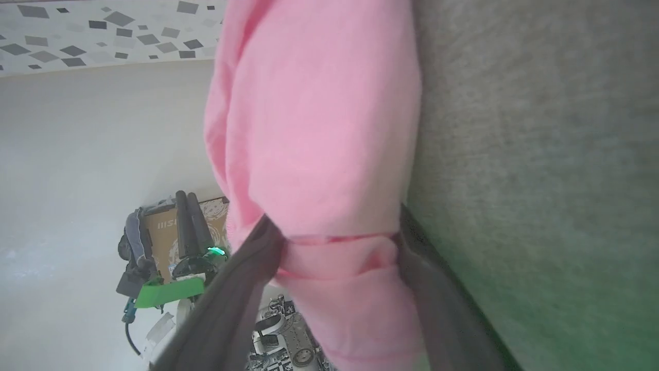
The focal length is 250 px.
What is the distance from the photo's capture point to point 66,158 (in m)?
1.203

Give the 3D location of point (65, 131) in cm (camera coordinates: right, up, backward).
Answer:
(-132.8, 26.2, -122.5)

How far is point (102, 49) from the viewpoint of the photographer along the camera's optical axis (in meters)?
1.103

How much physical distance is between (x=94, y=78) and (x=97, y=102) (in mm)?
126

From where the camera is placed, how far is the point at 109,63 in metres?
1.220

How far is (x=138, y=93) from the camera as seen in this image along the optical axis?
135.5 centimetres

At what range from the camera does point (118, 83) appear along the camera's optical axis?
1.331 m

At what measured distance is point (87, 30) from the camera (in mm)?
963

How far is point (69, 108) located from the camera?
123.5cm

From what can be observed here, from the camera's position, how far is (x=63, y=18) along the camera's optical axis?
0.867 metres

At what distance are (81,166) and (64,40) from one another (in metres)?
0.591

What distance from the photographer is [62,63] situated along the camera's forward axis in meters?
1.120

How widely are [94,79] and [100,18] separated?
50.6cm

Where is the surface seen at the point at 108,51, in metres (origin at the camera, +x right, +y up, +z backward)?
(-1.014, 0.612, -1.127)

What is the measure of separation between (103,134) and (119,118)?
4.62 inches

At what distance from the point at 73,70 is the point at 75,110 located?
0.660 feet

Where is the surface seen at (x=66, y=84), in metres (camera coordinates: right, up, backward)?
(-1.327, 0.504, -1.221)
